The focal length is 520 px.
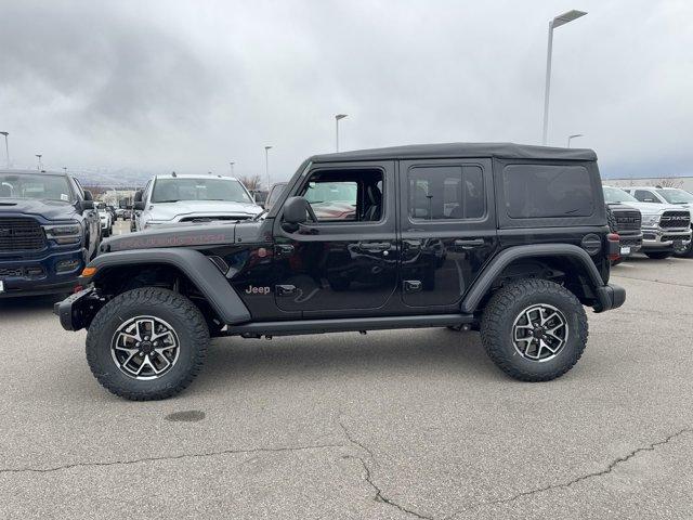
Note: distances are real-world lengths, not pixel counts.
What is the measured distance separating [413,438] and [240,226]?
2013 mm

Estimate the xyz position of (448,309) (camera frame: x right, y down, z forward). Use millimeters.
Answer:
(830, 400, 4203)

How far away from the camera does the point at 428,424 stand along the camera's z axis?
346 centimetres

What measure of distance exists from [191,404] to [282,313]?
0.94 m

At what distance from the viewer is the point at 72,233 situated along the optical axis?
21.5 feet

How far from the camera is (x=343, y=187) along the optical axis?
14.7 ft

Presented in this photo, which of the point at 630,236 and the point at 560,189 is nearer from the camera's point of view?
the point at 560,189

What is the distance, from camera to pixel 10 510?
8.26 feet

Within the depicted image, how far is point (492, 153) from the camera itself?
415 centimetres

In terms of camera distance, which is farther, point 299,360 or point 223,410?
point 299,360

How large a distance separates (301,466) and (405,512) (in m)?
0.70

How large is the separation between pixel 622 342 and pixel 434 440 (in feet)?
10.3

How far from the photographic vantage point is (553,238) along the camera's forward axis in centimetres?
418

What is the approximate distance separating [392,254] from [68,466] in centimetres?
253

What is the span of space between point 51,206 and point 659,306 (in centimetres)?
836

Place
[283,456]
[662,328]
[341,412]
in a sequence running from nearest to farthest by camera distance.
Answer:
[283,456], [341,412], [662,328]

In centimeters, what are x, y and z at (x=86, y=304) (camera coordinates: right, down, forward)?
(-208, 36, 413)

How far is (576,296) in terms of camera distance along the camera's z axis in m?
4.52

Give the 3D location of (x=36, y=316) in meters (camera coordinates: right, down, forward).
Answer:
(-3.96, 0.73, 6.61)

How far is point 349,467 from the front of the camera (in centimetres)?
292

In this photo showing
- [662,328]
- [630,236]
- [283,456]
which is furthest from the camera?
[630,236]

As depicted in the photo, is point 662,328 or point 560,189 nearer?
point 560,189

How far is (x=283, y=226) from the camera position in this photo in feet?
13.0
